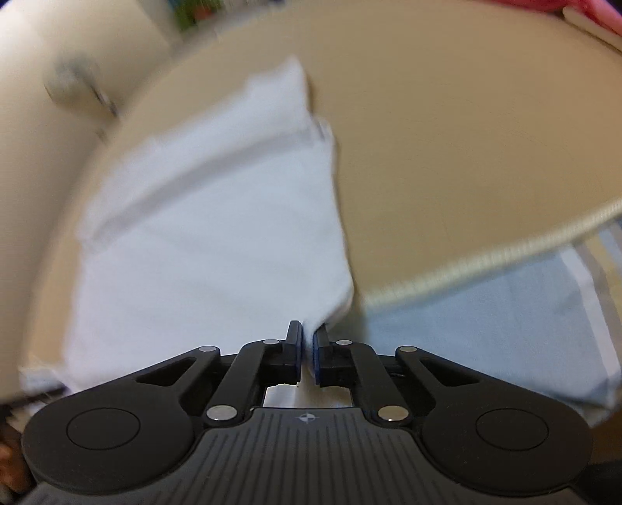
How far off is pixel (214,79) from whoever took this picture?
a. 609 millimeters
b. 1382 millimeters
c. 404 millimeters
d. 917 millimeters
a
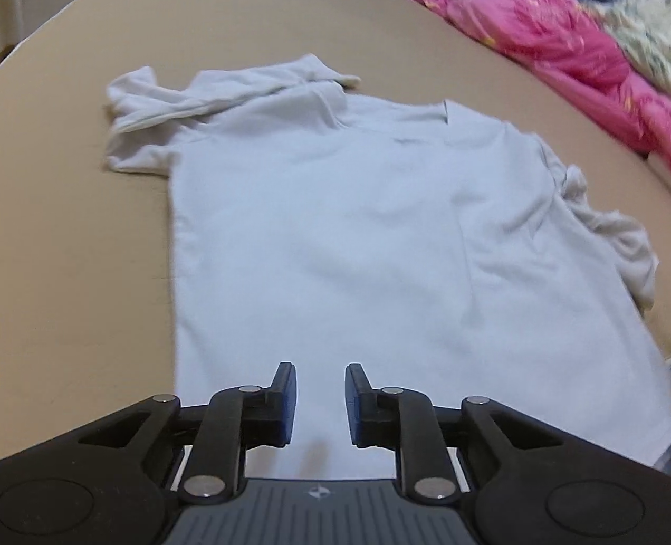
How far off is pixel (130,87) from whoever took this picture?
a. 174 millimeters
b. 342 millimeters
b
